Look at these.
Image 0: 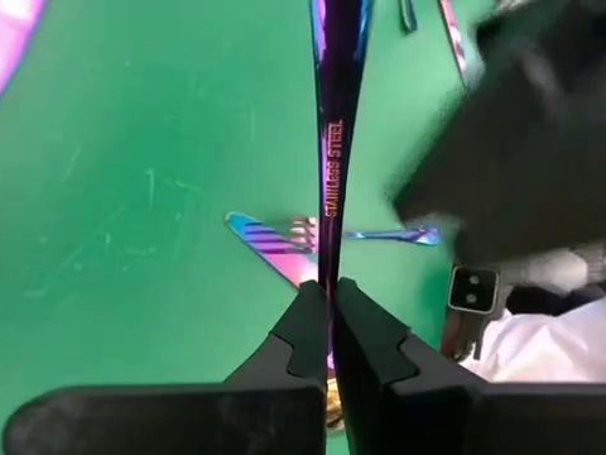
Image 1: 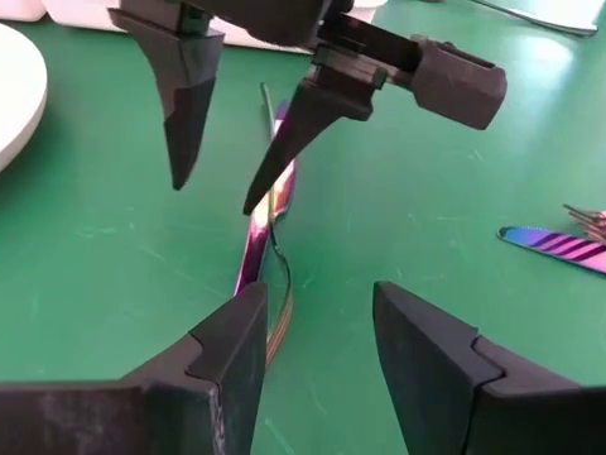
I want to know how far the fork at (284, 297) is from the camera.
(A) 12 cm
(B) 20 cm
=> (B)
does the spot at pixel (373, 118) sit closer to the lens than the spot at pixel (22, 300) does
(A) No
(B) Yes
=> (A)
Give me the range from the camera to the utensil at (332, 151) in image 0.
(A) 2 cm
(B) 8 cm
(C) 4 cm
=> (B)
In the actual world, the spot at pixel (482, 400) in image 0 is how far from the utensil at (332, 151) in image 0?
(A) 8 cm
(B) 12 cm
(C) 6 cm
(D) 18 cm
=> (C)
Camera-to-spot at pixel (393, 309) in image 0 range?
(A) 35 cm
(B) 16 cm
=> (A)
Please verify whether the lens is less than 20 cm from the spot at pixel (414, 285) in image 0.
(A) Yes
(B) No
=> (B)
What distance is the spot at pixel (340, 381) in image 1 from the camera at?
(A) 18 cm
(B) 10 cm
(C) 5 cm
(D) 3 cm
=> (A)
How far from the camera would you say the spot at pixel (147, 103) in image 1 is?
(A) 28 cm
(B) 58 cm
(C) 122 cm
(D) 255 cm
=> (A)
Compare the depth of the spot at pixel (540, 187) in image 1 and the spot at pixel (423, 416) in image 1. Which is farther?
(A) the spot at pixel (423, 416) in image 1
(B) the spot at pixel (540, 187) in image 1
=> (B)
